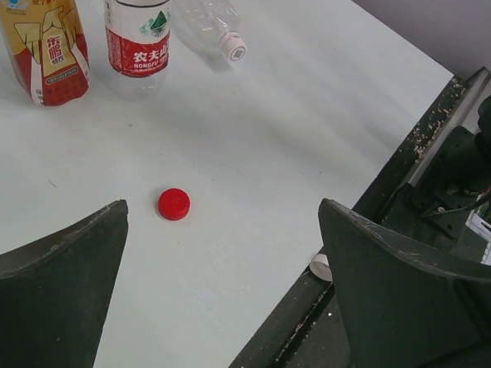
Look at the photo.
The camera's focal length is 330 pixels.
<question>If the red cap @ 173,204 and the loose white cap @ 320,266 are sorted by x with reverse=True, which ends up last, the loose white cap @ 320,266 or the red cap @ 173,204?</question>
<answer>the red cap</answer>
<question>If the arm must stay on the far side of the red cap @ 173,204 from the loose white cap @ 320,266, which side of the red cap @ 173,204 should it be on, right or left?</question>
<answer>left</answer>
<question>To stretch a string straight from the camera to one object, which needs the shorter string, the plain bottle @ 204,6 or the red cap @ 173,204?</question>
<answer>the red cap</answer>
